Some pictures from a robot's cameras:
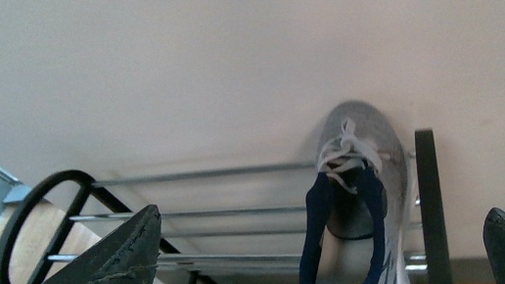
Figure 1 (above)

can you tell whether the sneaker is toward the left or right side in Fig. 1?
Right
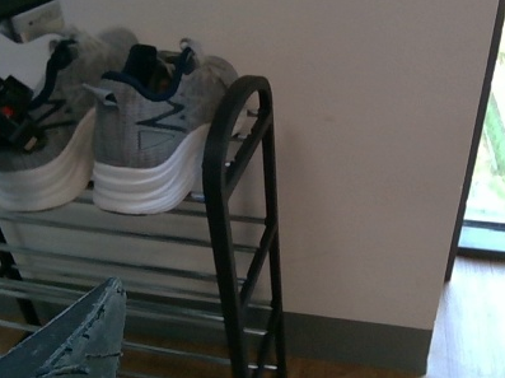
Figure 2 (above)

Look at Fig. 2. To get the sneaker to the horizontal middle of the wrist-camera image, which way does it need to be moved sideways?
Right
